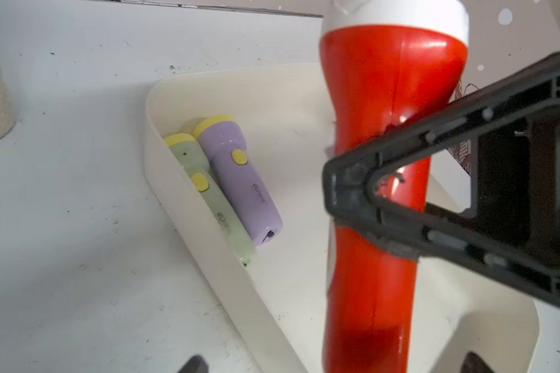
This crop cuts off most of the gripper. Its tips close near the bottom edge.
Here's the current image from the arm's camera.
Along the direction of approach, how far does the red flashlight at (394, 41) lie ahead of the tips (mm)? 42 mm
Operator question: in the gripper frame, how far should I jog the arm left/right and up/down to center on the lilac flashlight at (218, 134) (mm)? Left 106 mm / down 32 mm
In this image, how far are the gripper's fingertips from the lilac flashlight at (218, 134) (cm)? 26.8 cm
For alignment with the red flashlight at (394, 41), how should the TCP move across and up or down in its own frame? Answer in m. Right 0.018 m / up 0.073 m
